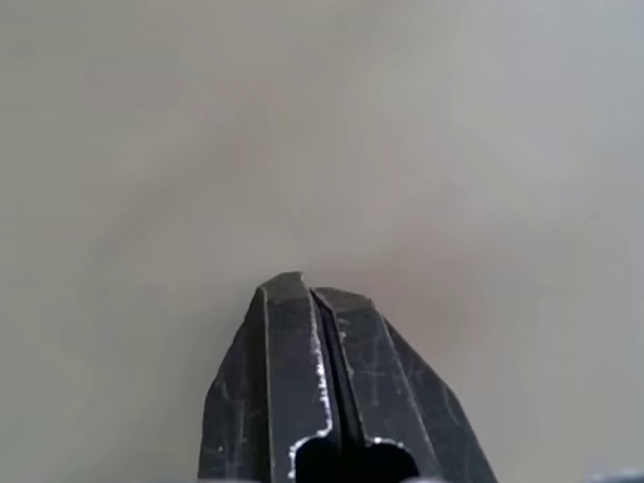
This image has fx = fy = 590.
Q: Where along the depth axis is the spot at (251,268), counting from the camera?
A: Close to 10.1 centimeters.
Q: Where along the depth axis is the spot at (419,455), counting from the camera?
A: Close to 6.1 centimeters.
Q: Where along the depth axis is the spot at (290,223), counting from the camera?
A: Close to 10.3 centimeters.
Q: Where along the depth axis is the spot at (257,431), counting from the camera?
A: Close to 6.2 centimeters.
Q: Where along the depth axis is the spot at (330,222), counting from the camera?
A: Close to 10.5 centimeters.
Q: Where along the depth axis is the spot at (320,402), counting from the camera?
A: Close to 6.4 centimeters.
